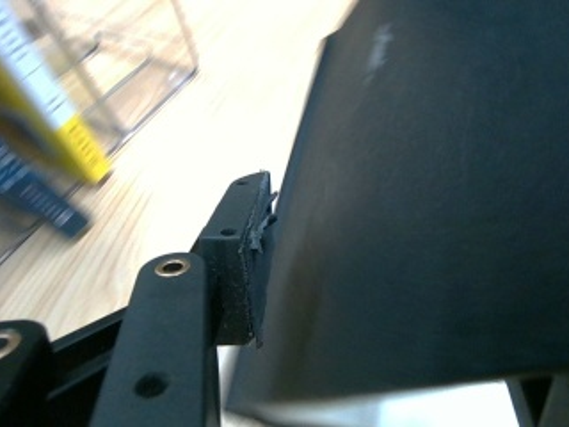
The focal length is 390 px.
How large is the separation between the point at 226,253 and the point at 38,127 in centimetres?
17.5

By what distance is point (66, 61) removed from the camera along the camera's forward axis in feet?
0.68

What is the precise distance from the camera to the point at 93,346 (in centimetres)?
6.8

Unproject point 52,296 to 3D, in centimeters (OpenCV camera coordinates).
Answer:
(-11.0, 4.0, 19.4)

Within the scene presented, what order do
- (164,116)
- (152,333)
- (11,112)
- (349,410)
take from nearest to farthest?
(152,333) < (349,410) < (11,112) < (164,116)

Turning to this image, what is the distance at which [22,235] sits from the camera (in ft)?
0.72

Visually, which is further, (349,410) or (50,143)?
(50,143)

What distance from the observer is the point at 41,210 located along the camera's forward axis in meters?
0.19

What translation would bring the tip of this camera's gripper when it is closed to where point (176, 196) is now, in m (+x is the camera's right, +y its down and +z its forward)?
(-0.073, -0.005, 0.114)

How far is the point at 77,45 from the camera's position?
332 millimetres

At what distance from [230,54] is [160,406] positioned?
0.29 metres

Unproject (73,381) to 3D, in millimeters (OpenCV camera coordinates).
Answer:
(-32, 26, 62)

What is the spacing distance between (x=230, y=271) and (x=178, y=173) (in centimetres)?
16.5

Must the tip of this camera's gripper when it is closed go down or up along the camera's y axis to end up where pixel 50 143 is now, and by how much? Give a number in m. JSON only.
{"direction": "up", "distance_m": 0.032}

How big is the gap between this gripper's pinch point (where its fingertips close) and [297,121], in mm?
147

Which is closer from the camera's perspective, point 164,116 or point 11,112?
point 11,112

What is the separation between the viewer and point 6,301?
196mm

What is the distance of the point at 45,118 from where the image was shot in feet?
0.63

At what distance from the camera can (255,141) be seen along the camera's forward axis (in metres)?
0.24

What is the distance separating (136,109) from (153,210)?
0.303 ft

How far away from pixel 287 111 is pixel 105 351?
206 millimetres

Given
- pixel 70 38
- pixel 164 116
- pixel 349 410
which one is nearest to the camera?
pixel 349 410

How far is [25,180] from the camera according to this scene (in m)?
0.17

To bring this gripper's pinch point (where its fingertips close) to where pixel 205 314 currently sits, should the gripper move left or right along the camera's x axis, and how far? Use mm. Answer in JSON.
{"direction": "left", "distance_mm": 27}

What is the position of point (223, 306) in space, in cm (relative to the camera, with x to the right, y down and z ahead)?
(-1.2, 1.9, 8.1)

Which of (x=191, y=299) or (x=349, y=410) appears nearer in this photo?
(x=191, y=299)

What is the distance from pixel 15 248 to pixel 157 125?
4.17 inches
